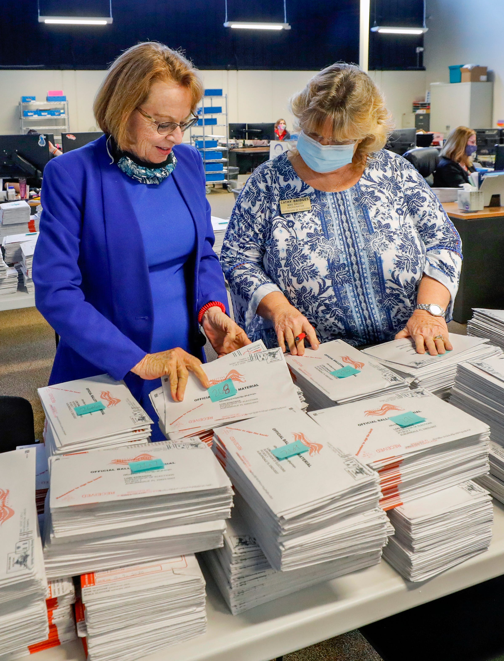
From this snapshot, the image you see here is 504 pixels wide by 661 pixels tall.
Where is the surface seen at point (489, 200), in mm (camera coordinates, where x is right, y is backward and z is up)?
(2012, -4883, 1102)

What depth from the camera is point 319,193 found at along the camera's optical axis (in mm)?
1687

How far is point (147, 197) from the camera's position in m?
1.48

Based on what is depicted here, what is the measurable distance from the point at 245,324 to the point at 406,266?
526mm

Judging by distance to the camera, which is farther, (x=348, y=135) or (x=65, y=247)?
(x=348, y=135)

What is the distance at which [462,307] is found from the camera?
4.87 m

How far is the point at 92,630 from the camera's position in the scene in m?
0.83

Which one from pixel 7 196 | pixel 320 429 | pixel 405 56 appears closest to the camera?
pixel 320 429

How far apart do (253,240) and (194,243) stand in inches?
9.9

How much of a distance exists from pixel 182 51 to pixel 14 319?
4.29 m

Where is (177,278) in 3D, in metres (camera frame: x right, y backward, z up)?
(-0.20, -1.56, 0.14)

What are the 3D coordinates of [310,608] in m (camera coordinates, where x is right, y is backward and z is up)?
(0.10, -0.94, -0.45)

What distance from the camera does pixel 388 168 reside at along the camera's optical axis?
171 cm

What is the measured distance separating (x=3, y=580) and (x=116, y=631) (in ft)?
0.63

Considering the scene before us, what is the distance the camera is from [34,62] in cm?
1341

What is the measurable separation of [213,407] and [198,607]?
393mm

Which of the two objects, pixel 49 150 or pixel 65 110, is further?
pixel 65 110

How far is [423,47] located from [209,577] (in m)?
18.0

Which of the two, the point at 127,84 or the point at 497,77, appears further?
the point at 497,77

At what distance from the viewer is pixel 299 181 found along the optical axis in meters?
1.70

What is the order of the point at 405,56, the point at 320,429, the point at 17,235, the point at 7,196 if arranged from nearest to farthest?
the point at 320,429, the point at 17,235, the point at 7,196, the point at 405,56

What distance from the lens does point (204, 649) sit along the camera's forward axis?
0.87 meters

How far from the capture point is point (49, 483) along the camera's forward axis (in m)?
0.98
